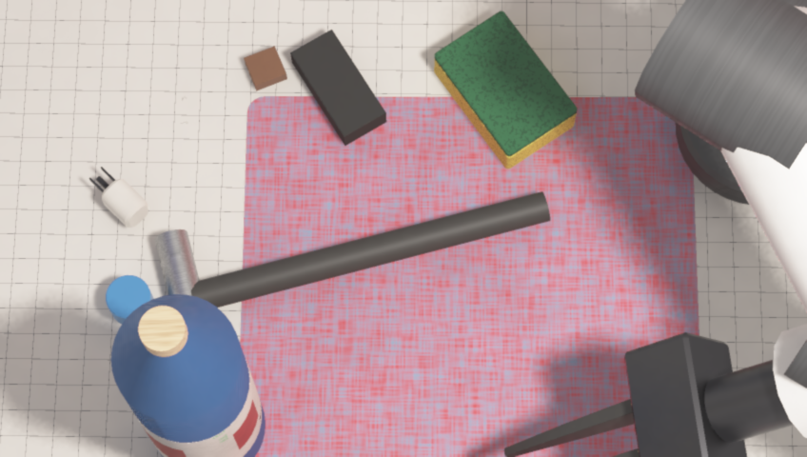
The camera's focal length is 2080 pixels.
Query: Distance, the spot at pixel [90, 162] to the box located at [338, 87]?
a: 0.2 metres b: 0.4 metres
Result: a: 0.2 metres
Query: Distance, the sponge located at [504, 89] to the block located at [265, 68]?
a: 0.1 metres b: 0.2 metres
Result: b: 0.2 metres
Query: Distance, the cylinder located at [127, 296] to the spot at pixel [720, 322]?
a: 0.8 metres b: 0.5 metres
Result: b: 0.5 metres
